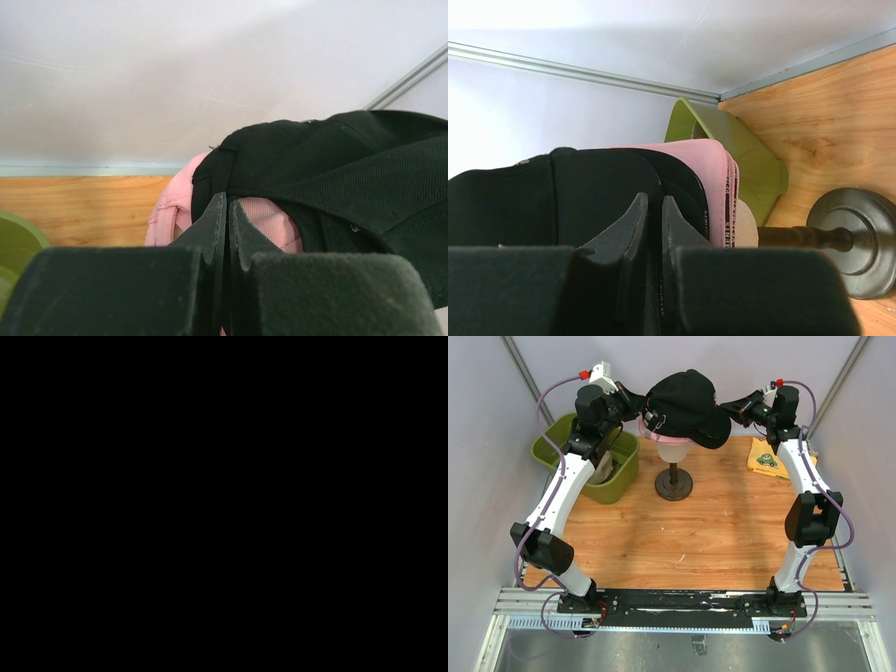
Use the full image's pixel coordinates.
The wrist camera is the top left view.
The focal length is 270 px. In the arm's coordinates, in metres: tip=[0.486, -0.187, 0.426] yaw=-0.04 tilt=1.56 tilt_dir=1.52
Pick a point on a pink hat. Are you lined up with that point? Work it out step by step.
Pink hat: pixel (171, 210)
Where the gripper would land, going straight down: (89, 322)
Offset right in the image: about -0.017 m, after correcting for the viewing angle (in raw pixels, the point is right of the landing spot)
Offset up in the image: about 0.013 m
Image right, in the arm's axes = (cos(yaw), sin(yaw)) = (cos(-0.04), sin(-0.04)) = (0.999, -0.040)
Image up, in the arm's axes = (-sin(yaw), cos(yaw)) = (0.040, 0.999)
Move = offset right * image right + offset up * image up = -0.017 * (0.999, -0.040) + 0.013 * (0.040, 0.999) = (-0.016, 0.014) m
New position = tip + move = (0.486, -0.187) + (-0.016, 0.014) = (0.470, -0.173) m
Length of the move = sqrt((-0.016)^2 + 0.014^2) = 0.021 m
Lined up (within 0.02 m)? 0.021 >= 0.02, so no
